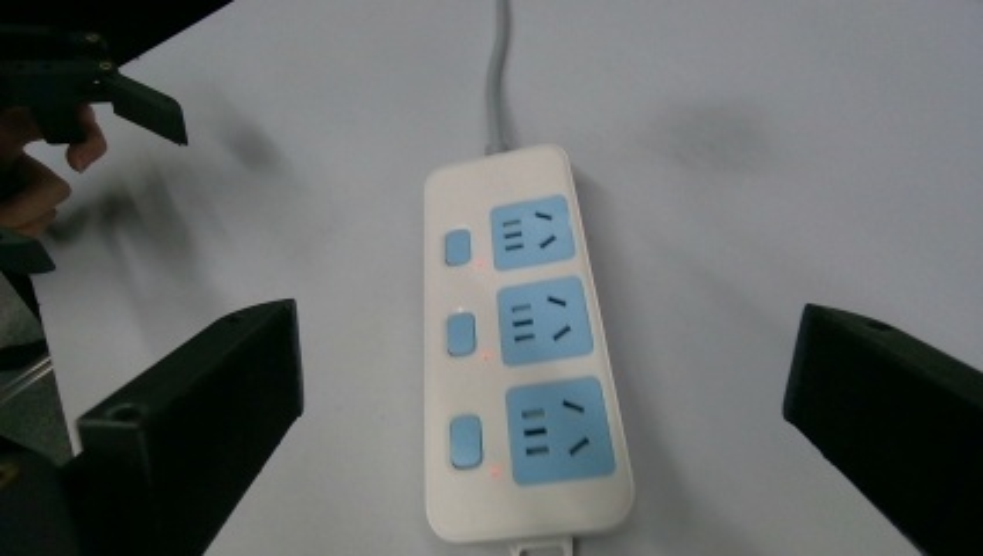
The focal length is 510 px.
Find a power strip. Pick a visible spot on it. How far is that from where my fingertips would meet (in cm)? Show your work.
Where the fingertips would meet: at (530, 307), depth ≈ 11.2 cm
Power strip: at (527, 448), depth ≈ 17.3 cm
Forward = object depth - fingertip depth = 17.3 - 11.2 = 6.1 cm
Right of the fingertips ≈ 0.4 cm
Down from the fingertips ≈ 5.2 cm
Straight-line distance = sqrt(forward^2 + right^2 + down^2) = sqrt(6.1^2 + 0.4^2 + 5.2^2) = 8.0 cm
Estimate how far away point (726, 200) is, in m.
0.24
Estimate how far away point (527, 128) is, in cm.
29.0
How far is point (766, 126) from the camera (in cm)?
25.2
